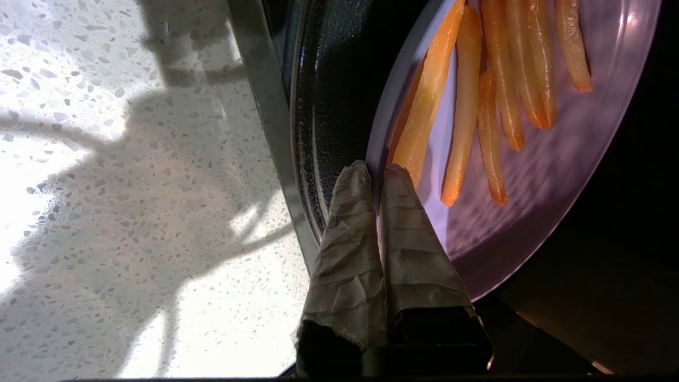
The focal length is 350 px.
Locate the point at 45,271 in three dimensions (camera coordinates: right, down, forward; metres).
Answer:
(-0.132, 0.034, 0.156)

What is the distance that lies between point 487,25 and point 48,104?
0.191 meters

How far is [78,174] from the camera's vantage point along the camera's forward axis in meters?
0.148

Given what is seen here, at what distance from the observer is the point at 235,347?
25.6 centimetres

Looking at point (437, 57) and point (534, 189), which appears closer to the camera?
point (437, 57)

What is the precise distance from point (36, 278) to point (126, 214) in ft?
0.146

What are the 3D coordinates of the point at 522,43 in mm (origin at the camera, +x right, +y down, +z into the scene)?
(92, -76, 174)

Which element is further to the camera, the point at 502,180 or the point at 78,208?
the point at 502,180

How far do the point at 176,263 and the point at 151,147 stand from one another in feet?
0.229

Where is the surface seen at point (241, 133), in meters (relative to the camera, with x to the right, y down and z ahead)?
(-0.052, -0.033, 0.186)

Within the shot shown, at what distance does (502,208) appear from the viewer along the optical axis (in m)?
0.227

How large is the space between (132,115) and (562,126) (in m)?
0.240

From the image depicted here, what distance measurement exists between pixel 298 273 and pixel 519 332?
0.518 ft

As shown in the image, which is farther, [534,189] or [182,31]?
[534,189]

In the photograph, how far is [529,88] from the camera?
18.7cm

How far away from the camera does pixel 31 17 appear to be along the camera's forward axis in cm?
12.0

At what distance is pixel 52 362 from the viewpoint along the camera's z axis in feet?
0.581

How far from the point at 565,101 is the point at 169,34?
219 millimetres

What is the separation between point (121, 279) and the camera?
180mm

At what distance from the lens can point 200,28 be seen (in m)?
0.152

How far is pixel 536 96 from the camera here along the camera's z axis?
0.627ft
